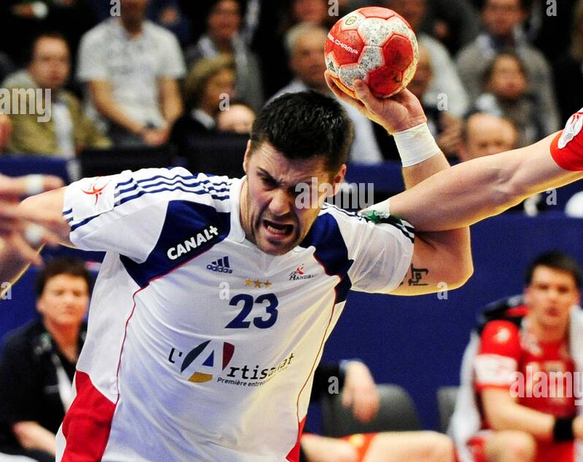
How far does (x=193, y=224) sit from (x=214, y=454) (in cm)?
77

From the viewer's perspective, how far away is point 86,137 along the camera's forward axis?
9523mm

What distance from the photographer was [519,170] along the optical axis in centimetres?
521

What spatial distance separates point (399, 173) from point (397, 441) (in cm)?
175

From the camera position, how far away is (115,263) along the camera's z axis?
4.73 m

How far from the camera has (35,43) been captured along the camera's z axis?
953cm

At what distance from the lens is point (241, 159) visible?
789 cm

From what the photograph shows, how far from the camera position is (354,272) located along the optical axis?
4.85 meters

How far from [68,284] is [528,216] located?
2851mm

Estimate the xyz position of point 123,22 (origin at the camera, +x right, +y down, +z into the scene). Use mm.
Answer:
(-1185, -1474, 10010)

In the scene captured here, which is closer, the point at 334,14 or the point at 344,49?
the point at 344,49

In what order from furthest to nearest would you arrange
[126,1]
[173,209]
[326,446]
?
1. [126,1]
2. [326,446]
3. [173,209]

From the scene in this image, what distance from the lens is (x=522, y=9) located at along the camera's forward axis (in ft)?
36.1

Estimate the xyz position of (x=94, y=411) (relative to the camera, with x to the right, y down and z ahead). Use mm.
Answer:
(-654, 599, 4690)

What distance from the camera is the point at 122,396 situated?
4.66 meters

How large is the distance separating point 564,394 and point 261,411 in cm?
353

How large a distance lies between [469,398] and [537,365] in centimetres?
43

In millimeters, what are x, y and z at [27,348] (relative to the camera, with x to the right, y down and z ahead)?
(-1404, 624, 7535)

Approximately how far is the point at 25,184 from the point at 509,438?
4.49 m

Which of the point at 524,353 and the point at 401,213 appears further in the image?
the point at 524,353

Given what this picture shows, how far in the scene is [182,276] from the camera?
463 centimetres

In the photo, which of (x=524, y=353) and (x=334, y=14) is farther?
(x=334, y=14)

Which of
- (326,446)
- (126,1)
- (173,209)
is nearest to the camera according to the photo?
(173,209)
